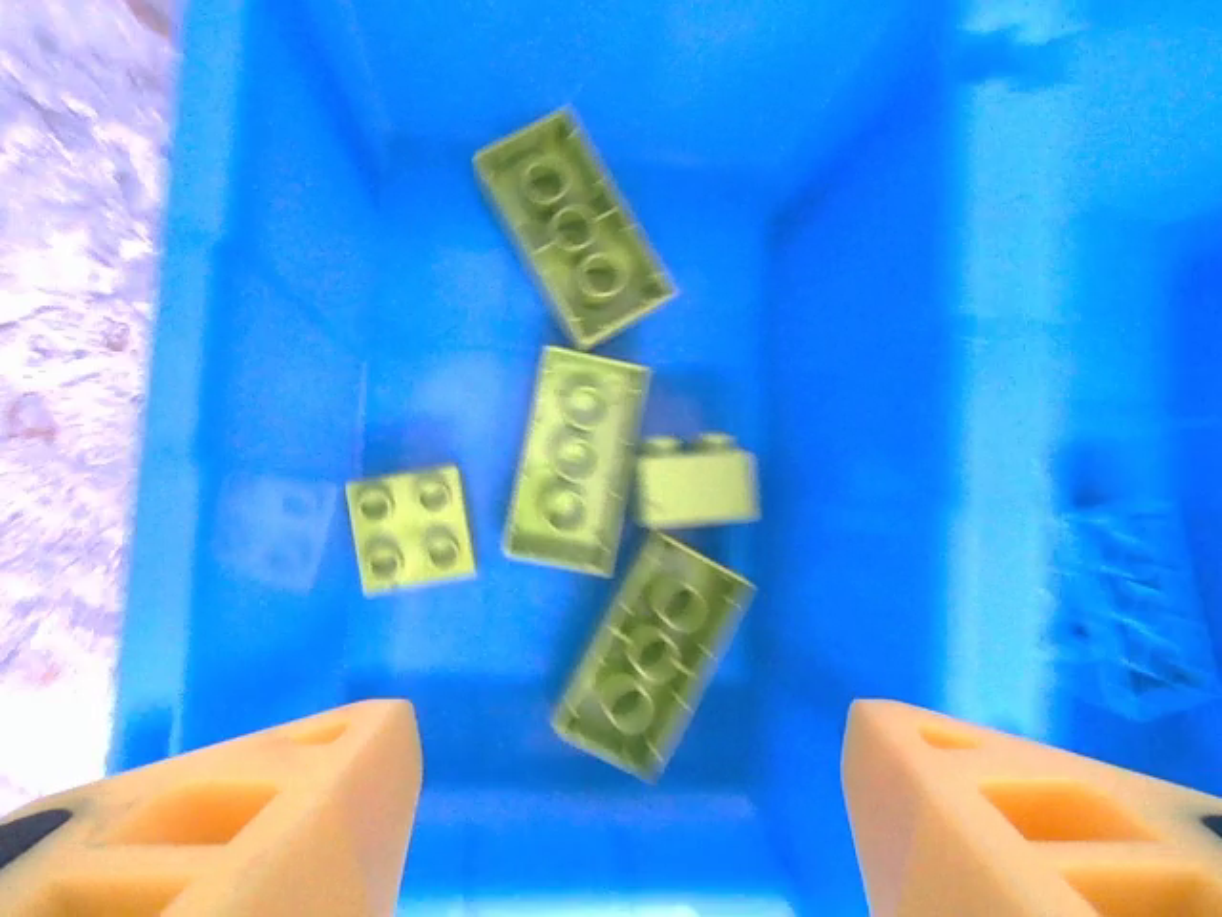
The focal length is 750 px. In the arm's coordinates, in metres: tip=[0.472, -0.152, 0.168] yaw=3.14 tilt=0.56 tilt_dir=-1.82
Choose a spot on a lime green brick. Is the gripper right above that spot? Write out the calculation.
Lime green brick: pixel (409, 516)
Spot straight below the gripper: (561, 616)
Gap right in the image ≈ -0.043 m
Gap up in the image ≈ 0.030 m
Image right, in the arm's axes = (cos(yaw), sin(yaw)) = (cos(3.14), sin(3.14)) = (-1.000, 0.002)
Image up, in the arm's axes = (-sin(yaw), cos(yaw)) = (-0.002, -1.000)
Move = gap right × image right + gap up × image up = -0.043 × (-1.000, 0.002) + 0.030 × (-0.002, -1.000) = (0.043, -0.030) m
Goal = tip + move = (0.472, -0.152) + (0.043, -0.030) = (0.515, -0.182) m
Length of the move = √(0.043² + (-0.030)²) = 0.052 m
Lined up (within 0.02 m)? 0.052 ≥ 0.02, so no
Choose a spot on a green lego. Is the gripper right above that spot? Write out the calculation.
Green lego: pixel (558, 201)
Spot straight below the gripper: (561, 616)
Gap right in the image ≈ -0.003 m
Gap up in the image ≈ 0.121 m
Image right, in the arm's axes = (cos(yaw), sin(yaw)) = (cos(3.14), sin(3.14)) = (-1.000, 0.002)
Image up, in the arm's axes = (-sin(yaw), cos(yaw)) = (-0.002, -1.000)
Move = gap right × image right + gap up × image up = -0.003 × (-1.000, 0.002) + 0.121 × (-0.002, -1.000) = (0.003, -0.121) m
Goal = tip + move = (0.472, -0.152) + (0.003, -0.121) = (0.475, -0.273) m
Length of the move = √(0.003² + (-0.121)²) = 0.121 m
Lined up (within 0.02 m)? 0.121 ≥ 0.02, so no
